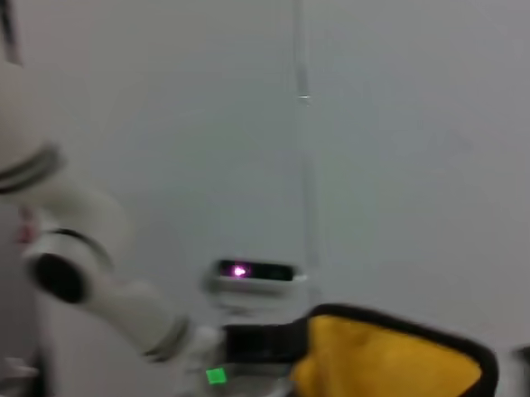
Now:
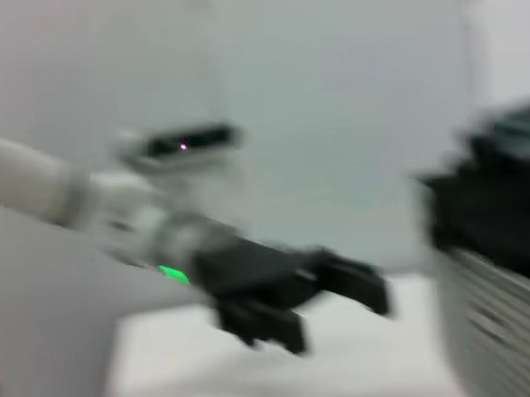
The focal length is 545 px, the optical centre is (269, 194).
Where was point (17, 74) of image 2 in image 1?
[162, 211]
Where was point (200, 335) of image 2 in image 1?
out of view
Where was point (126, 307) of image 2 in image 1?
out of view
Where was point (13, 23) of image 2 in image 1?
[166, 168]
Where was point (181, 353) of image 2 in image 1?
out of view
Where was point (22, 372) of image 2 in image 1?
out of view
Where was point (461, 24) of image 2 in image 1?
out of view
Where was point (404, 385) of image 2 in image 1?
out of view
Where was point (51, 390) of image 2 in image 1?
out of view
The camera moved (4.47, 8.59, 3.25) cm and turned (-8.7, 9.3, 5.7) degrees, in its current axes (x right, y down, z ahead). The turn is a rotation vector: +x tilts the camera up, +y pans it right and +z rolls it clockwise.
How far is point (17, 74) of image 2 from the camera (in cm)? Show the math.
Same point in image 1: (162, 211)
Lens distortion: small
Without the rotation = (162, 211) rotated by (8.7, -9.3, -5.7) degrees = (63, 142)
Shift in y = 142 − 74 = 68 px
Pixels from centre = 142 − 194 = -52 px
Depth = (focal length × move down − pixels from centre × move ahead) ÷ shift = (545 × 8.59 − (-52) × 3.25) ÷ 68 = (4681.55 − (-169)) ÷ 68 = 4850.55 ÷ 68 = 71.3 cm
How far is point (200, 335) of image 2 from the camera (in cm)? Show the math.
Same point in image 1: out of view, so can't triangulate
Depth by eye ≈ 67.2 cm
